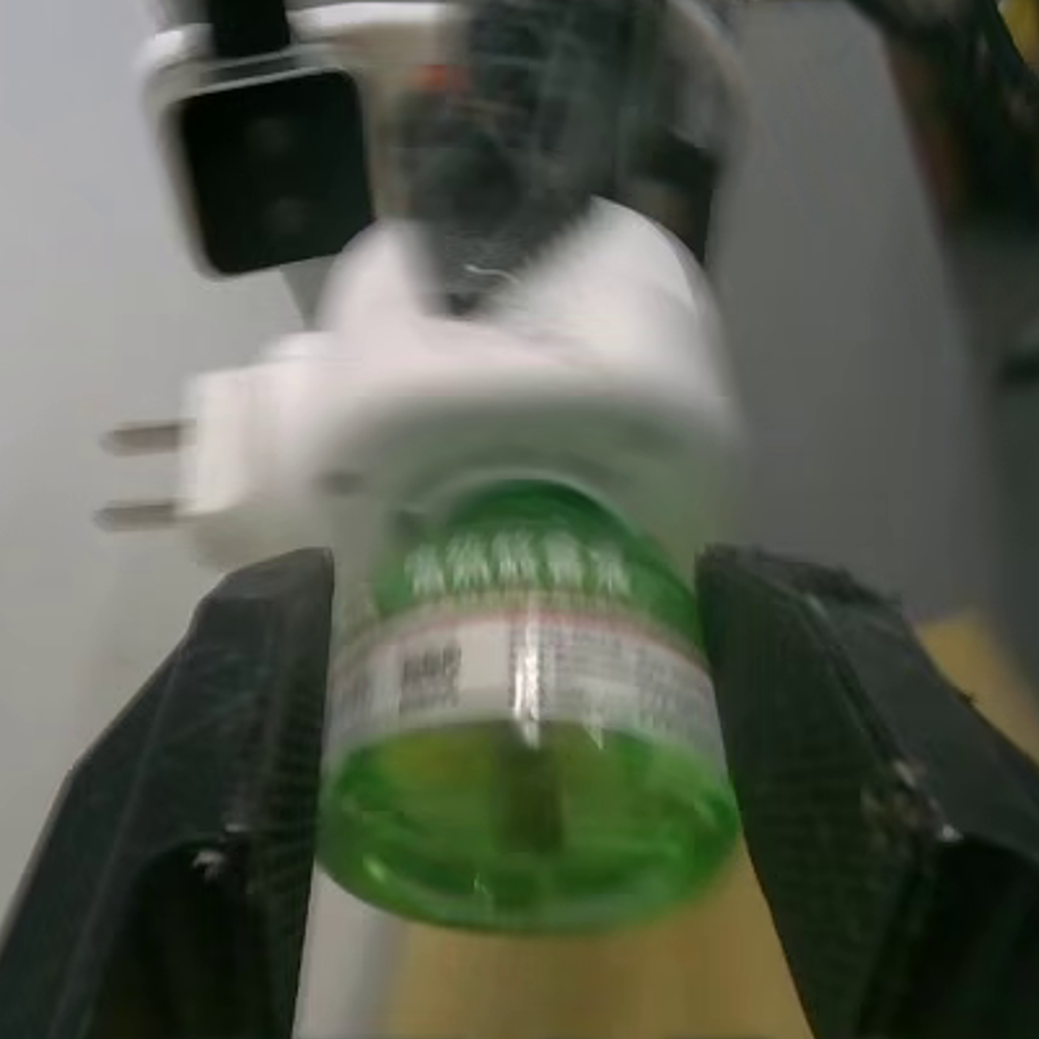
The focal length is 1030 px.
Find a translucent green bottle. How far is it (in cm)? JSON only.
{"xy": [529, 768], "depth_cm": 8.1}
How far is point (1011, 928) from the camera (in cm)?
6.2
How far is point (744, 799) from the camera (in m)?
0.09
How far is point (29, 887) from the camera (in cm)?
6.2
